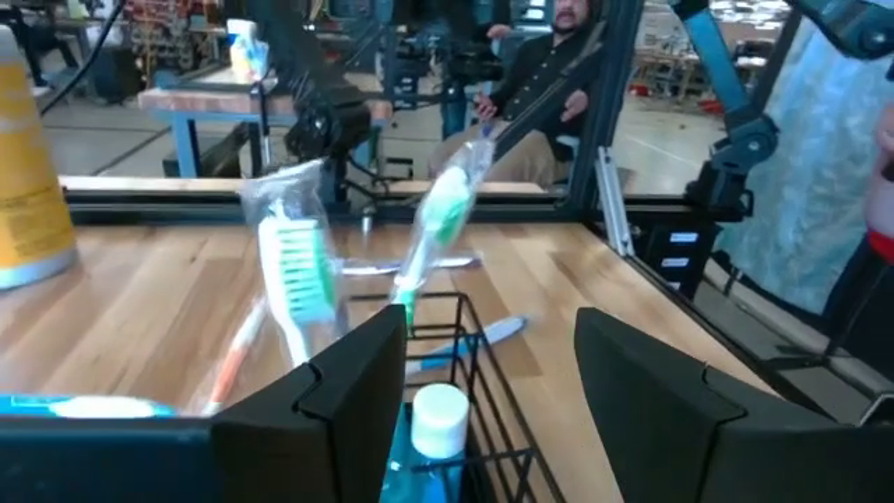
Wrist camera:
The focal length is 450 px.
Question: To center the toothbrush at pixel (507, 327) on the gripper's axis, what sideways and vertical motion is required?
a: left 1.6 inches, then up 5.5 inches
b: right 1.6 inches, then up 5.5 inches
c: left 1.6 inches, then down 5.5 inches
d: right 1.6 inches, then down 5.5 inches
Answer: d

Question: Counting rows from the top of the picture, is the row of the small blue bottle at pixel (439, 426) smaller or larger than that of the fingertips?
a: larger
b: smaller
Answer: a

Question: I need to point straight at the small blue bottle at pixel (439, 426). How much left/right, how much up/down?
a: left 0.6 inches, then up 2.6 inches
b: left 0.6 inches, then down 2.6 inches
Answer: b

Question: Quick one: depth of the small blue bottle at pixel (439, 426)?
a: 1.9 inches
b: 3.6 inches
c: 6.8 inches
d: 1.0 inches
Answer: c

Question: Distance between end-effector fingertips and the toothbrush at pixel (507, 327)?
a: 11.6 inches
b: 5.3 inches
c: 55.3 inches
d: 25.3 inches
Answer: a

